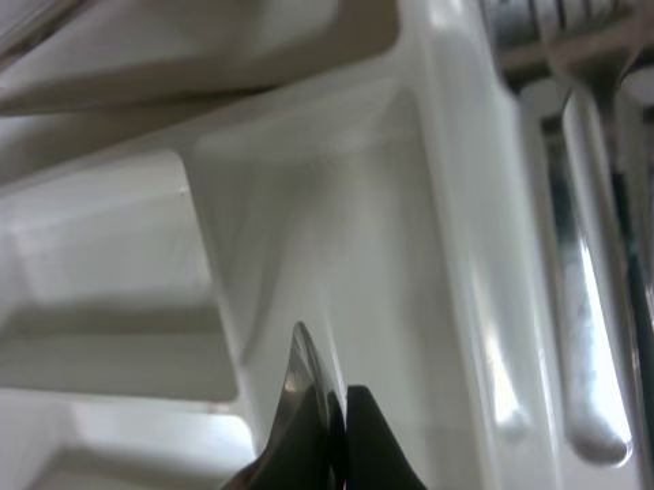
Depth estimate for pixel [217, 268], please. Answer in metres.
0.154 metres
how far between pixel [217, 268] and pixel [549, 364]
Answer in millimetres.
123 millimetres
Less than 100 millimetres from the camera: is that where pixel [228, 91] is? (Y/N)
N
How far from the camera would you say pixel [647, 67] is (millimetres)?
124 millimetres
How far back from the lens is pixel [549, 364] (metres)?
0.156 metres
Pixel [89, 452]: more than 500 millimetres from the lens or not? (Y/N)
N
